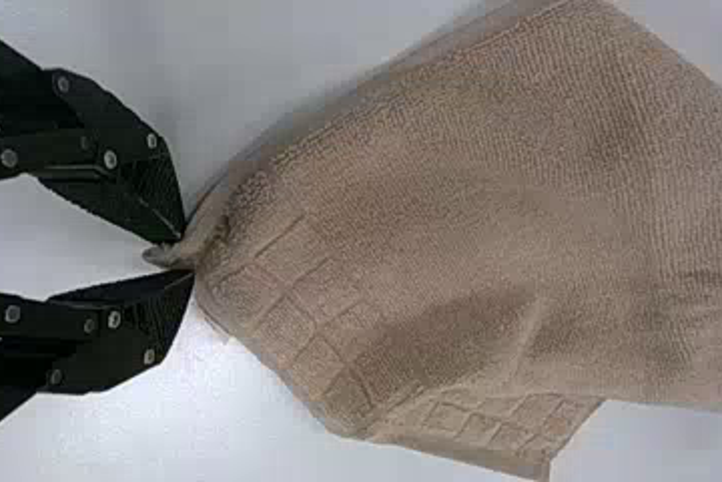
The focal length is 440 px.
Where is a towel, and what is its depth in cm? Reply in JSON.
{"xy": [470, 252], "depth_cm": 26.2}
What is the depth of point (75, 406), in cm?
25.7
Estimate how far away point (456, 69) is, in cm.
23.8
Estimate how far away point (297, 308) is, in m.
0.252
